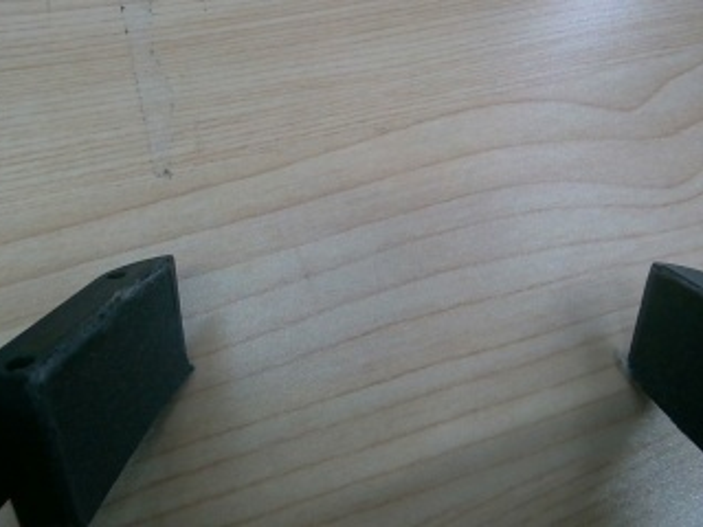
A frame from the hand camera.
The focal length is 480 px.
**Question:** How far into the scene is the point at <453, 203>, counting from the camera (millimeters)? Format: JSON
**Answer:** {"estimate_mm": 115}

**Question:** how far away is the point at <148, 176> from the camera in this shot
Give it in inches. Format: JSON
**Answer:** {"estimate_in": 4.7}

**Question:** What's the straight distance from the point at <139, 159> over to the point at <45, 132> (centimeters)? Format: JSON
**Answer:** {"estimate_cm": 2.8}

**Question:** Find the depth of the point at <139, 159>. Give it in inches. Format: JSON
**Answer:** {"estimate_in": 4.8}

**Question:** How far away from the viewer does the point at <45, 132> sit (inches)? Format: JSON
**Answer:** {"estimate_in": 4.9}

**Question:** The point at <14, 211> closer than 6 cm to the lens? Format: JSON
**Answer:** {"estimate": false}

